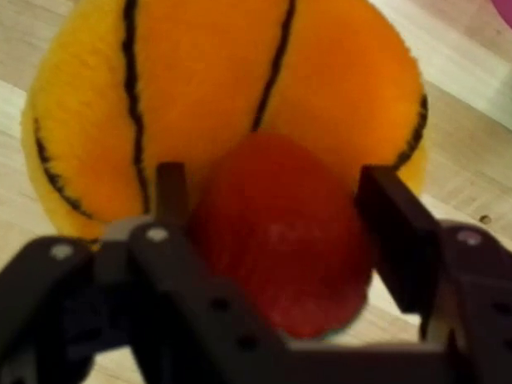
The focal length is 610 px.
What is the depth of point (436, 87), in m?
0.303
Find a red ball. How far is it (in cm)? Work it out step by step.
Position in the image: (285, 244)
Opposite edges: (216, 167), (363, 305)
Size in the image = sqrt((363 - 216)^2 + (305 - 167)^2) = 202 px
Actual size: about 4.8 cm
Distance from the camera = focal length * actual size / size in the image = 610 * 4.8 / 202 = 14.5 cm
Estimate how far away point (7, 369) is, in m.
0.088
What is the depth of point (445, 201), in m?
0.337
